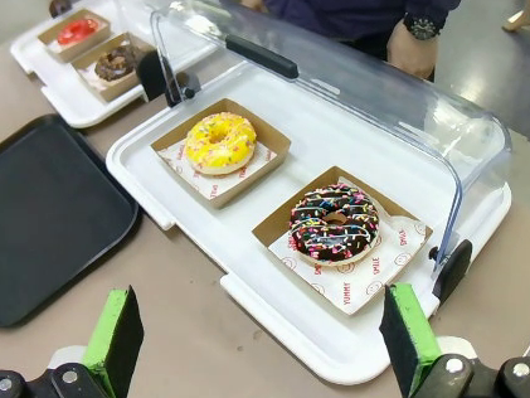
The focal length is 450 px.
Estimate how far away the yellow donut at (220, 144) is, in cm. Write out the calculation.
Physical size ≈ 9.0 cm
Opposite edges: (185, 143), (254, 143)
Size in pixels = 254 - 185 = 69 px
Distance = focal length * physical size / size in pixels = 450 * 9.0 / 69 = 58.7 cm
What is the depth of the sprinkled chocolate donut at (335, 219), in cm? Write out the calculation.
Physical size ≈ 9.0 cm
Opposite edges: (293, 237), (376, 213)
Size in pixels = sqrt((376 - 293)^2 + (237 - 213)^2) = 86 px
Distance = focal length * physical size / size in pixels = 450 * 9.0 / 86 = 47.1 cm
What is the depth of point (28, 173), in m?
0.619
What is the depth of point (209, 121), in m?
0.591
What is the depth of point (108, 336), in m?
0.101
